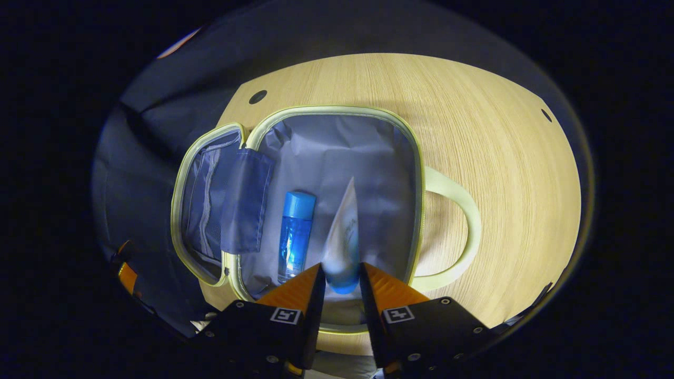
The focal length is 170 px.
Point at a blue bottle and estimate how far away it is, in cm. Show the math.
Location: (298, 208)
Opposite edges: (280, 236), (308, 241)
Apparent size = √((308 - 280)² + (241 - 236)²) = 28 px
Actual size ≈ 3.4 cm
Depth = focal length × actual size / apparent size = 170 × 3.4 / 28 = 20.6 cm
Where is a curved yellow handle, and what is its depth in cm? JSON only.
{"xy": [440, 185], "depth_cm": 14.3}
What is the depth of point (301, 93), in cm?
29.7
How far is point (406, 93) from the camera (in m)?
0.241
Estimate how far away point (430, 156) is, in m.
0.215
